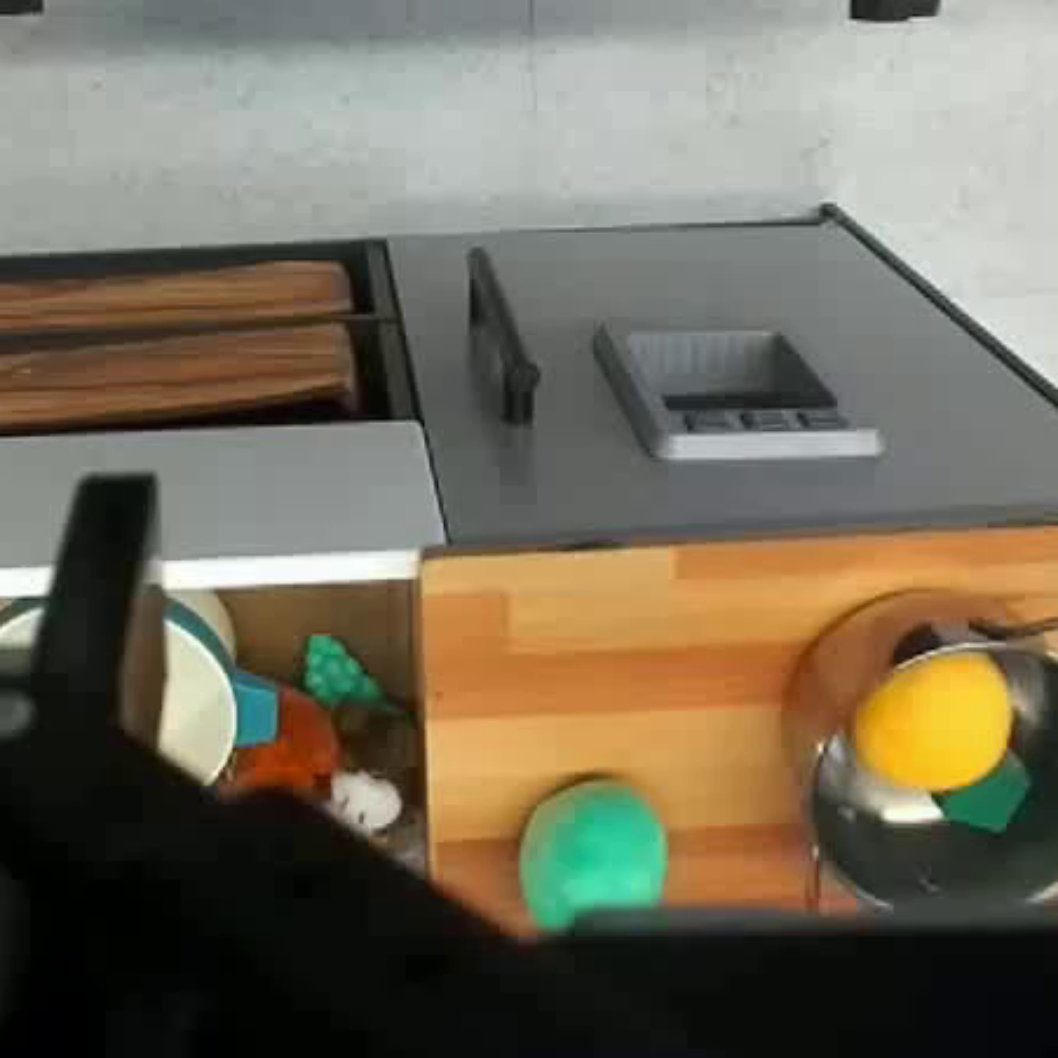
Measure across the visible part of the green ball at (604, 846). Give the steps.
True size ≈ 6.4 cm
Opposite edges: (519, 869), (664, 831)
Size in the image = √((664 - 519)² + (869 - 831)²) = 150 px
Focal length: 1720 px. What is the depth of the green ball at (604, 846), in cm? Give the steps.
Distance from the camera = focal length · true size / size in the image = 1720 · 6.4 / 150 = 73.4 cm
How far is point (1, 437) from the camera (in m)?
0.89
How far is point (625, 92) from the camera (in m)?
1.25
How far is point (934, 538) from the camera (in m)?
0.73
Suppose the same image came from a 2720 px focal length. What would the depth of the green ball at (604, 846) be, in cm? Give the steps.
Distance from the camera = focal length · true size / size in the image = 2720 · 6.4 / 150 = 116.1 cm
